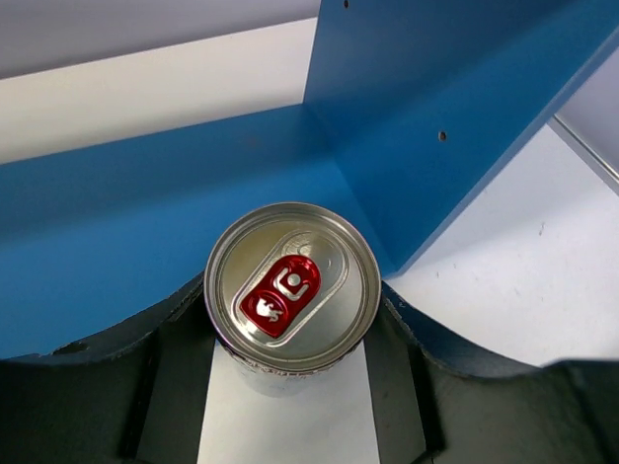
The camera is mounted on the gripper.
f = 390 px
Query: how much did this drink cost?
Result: can't tell from the photo
Query: Could you estimate how far the point at <240, 38> is from the camera? Use mm. Roughly is fine. Just the number.
Result: 427
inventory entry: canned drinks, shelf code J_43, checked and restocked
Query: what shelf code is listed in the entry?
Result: J_43
Query: How far does the camera sit from the point at <530, 74>? Use mm. Roughly is fine. Just the number.
Result: 164
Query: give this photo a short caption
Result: can with a red tab near a blue panel
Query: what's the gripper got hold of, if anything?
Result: it's holding a metal drink can between its dark fingers.
